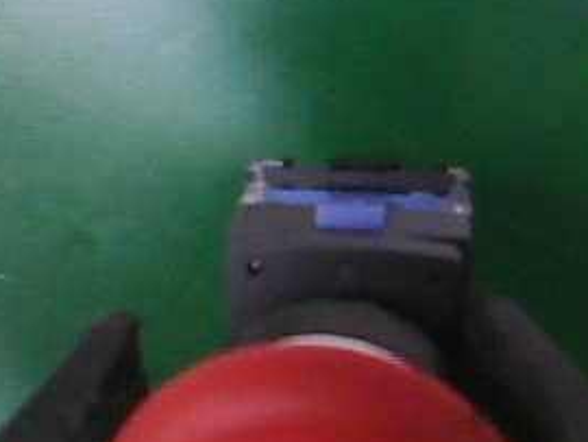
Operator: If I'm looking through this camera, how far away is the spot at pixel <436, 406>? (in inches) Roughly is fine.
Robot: Around 3 inches
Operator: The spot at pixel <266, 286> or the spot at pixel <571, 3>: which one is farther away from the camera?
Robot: The spot at pixel <571, 3>
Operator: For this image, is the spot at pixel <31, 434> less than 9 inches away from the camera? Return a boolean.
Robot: True
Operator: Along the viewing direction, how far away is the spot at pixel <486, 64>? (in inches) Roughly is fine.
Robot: Around 9 inches
